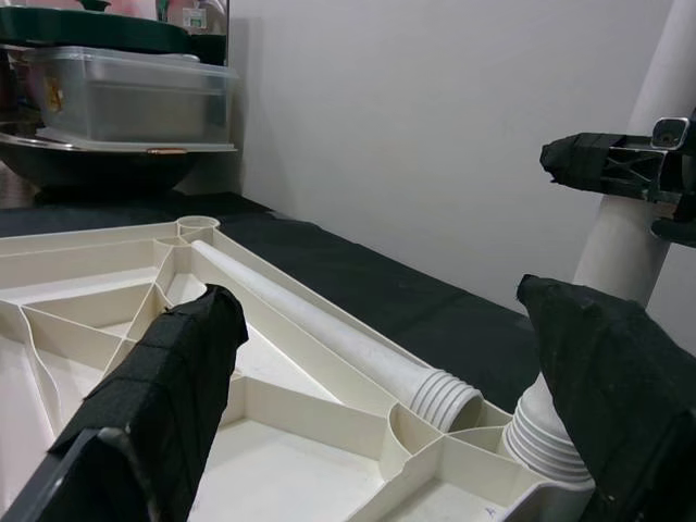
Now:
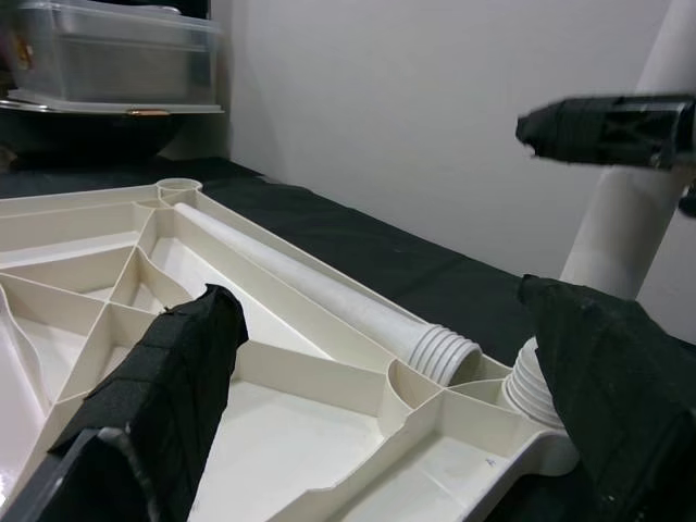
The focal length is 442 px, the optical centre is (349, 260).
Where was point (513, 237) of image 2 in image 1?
[517, 279]
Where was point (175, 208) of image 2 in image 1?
[193, 245]
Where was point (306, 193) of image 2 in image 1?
[313, 228]
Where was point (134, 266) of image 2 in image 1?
[151, 303]
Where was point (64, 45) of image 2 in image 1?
[92, 90]
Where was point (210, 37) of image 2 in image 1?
[226, 82]
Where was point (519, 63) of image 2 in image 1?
[521, 114]
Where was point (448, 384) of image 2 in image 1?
[448, 430]
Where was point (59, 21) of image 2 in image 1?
[89, 69]
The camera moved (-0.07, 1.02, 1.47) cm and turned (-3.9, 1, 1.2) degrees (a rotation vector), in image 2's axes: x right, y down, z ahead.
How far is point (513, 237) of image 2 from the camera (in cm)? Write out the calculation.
Match in image 1: (517, 279)
Lens distortion: small
Without the rotation = (517, 279) rotated by (3.9, -1, -1.2) degrees = (508, 245)
Disparity in y = 245 - 237 = 8 px, too small to triangulate
Depth by eye ≈ 52.3 cm
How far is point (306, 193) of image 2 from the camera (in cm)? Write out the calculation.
Match in image 1: (313, 228)
Lens distortion: small
Without the rotation = (313, 228) rotated by (3.9, -1, -1.2) degrees = (304, 198)
Disparity in y = 198 - 193 = 5 px, too small to triangulate
Depth by eye ≈ 69.5 cm
